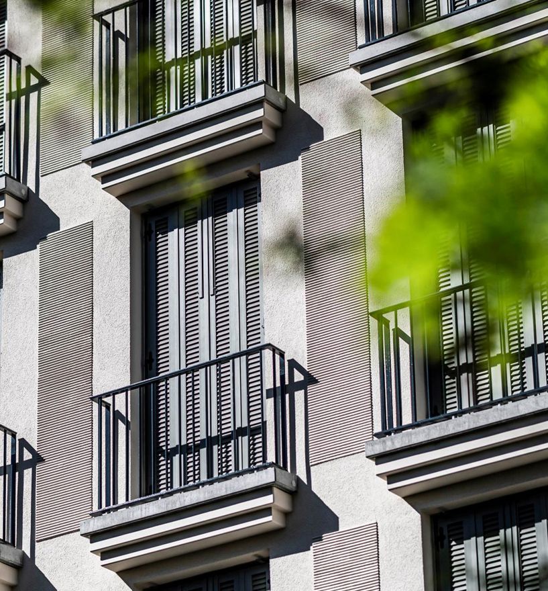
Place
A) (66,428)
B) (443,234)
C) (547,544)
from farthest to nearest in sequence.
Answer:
(66,428) > (547,544) > (443,234)

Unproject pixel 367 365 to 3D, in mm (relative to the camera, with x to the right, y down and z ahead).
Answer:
(815, 612, 15070)

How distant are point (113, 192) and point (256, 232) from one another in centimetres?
170

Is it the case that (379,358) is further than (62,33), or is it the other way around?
(62,33)

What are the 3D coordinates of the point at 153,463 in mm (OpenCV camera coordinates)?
(-1138, 1578, 16266)

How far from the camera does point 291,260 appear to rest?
1598 centimetres

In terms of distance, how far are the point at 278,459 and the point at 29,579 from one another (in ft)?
9.60

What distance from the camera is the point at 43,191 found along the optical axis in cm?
1797

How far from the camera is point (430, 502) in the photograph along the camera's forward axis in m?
14.3

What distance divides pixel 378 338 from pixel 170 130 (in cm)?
332

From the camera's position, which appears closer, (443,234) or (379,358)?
(443,234)

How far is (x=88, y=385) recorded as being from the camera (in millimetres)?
16797

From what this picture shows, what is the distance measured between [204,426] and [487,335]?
319 cm

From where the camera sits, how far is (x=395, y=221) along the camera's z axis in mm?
7914

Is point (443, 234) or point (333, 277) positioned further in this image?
point (333, 277)

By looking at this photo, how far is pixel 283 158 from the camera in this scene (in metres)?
16.4

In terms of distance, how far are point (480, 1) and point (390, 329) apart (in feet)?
10.4

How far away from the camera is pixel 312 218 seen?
15922mm

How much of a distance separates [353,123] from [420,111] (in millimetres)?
661

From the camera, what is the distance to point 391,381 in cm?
1482

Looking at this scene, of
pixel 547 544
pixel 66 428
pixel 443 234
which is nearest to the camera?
pixel 443 234

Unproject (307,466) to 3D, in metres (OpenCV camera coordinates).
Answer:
(0.29, 1.49, 15.06)

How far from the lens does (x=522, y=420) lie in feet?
45.1
